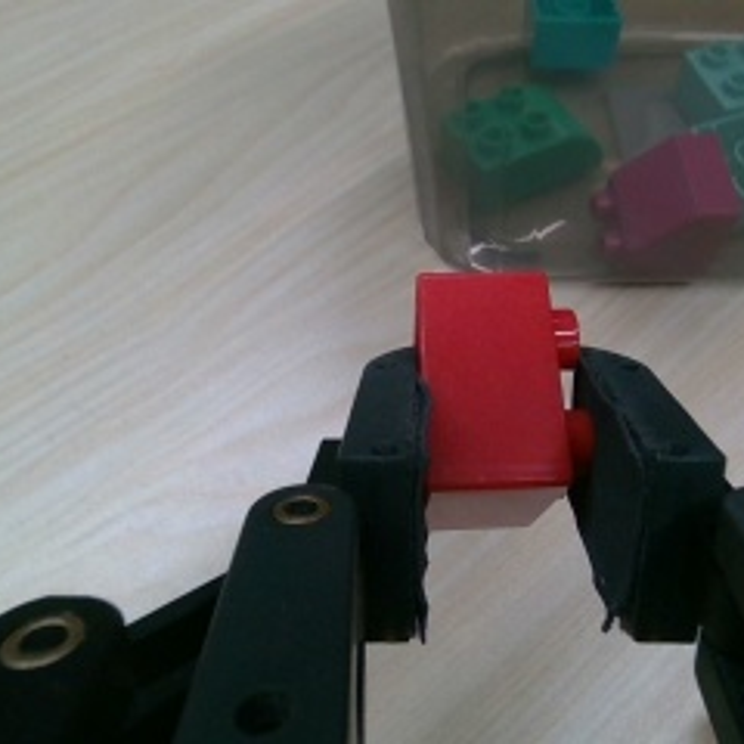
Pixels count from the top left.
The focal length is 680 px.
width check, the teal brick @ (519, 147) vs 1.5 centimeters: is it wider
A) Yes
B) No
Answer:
A
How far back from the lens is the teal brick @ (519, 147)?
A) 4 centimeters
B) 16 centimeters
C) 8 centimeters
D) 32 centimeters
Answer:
B
